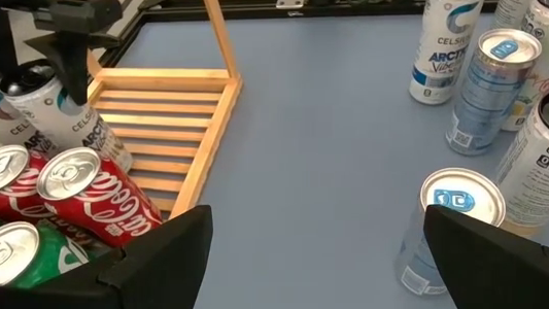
> Distance from camera to the point at (x=420, y=53) minus distance to the point at (x=441, y=9): what is it, in inches?
about 2.1 inches
> I need to know: is the point at (x=94, y=232) nearer the camera than the point at (x=246, y=186) is?
yes
> Find how much deeper the point at (x=293, y=256) is than the point at (x=107, y=211) in this image. I need it in inches.
about 1.8 inches
> What distance is the point at (x=453, y=283) from the camera at, in inches?
about 3.5 inches
> Measure the point at (x=94, y=232) to the point at (x=107, y=211), straight line. I need it in inches.
about 1.2 inches
